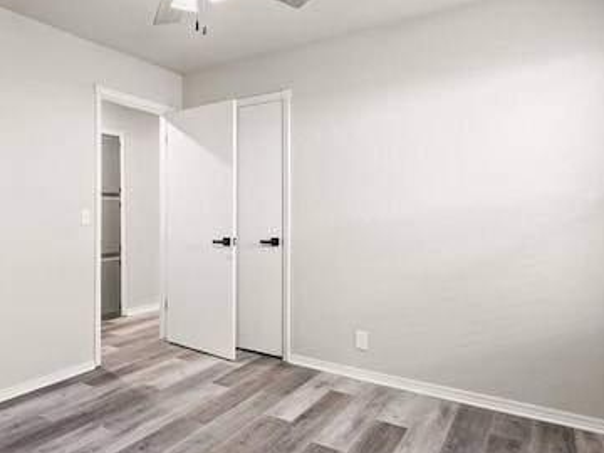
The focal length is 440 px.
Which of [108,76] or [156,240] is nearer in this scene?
[108,76]

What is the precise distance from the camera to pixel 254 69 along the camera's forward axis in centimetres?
374

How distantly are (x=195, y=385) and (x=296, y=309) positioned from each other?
1002mm

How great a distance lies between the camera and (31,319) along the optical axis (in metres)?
2.66

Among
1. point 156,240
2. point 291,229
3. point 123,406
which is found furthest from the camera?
point 156,240

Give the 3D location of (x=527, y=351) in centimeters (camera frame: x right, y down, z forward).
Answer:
(126, 73, 288)

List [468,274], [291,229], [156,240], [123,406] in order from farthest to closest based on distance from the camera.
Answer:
[156,240] > [291,229] > [468,274] > [123,406]

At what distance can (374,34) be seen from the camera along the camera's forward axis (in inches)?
130

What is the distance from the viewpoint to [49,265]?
9.13 feet

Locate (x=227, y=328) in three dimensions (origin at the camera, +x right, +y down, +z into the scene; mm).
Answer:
(-634, 835, 3546)

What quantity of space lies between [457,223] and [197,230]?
1.98 meters

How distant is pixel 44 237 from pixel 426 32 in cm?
290

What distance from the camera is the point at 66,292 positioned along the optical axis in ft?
9.50

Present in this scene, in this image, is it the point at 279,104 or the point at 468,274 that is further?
the point at 279,104

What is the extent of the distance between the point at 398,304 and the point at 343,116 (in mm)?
1405

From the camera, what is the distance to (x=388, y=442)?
2423 mm

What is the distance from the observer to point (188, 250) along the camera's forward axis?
12.4 ft

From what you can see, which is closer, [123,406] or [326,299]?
[123,406]

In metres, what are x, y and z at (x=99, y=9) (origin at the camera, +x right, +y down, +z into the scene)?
(-1.29, -1.38, 2.62)

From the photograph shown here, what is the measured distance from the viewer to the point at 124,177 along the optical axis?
4983mm

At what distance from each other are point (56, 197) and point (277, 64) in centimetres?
203

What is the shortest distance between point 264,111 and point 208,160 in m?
0.61

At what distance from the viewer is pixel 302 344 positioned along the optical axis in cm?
353
